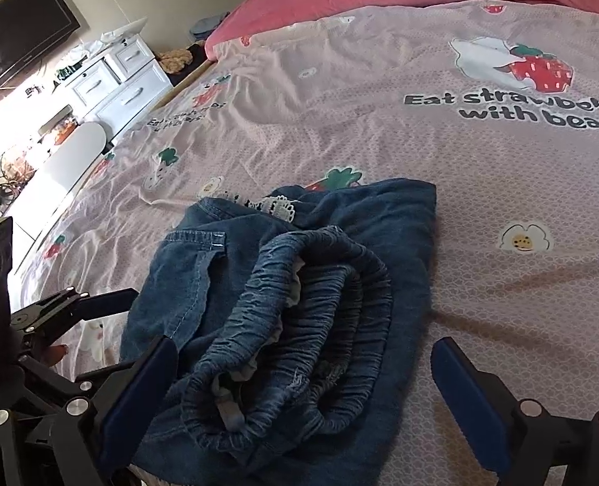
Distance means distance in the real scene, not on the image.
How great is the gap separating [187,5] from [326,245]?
275.6 centimetres

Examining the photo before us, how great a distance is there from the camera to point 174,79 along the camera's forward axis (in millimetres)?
1567

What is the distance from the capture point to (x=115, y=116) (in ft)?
4.364

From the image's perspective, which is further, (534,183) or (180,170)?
(180,170)

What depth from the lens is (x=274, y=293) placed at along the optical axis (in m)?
0.130

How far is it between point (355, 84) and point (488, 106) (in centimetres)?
17.2

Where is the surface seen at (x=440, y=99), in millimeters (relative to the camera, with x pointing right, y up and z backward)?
(136, 141, -267)

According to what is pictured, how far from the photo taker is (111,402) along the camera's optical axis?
0.217 ft

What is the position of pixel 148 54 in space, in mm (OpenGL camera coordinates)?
(-840, 1052, -1406)

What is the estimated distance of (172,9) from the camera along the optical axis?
181.6 cm

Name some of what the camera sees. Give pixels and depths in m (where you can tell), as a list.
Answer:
- TV (7,41)
- waistband (295,325): 0.133 m

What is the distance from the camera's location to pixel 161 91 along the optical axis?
1522mm

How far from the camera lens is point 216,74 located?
0.710m

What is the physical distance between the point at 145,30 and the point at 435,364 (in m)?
2.473

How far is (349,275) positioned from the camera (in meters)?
0.145

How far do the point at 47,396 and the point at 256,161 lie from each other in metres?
0.291

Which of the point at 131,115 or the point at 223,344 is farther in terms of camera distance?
the point at 131,115

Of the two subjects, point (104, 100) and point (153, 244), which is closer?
point (153, 244)
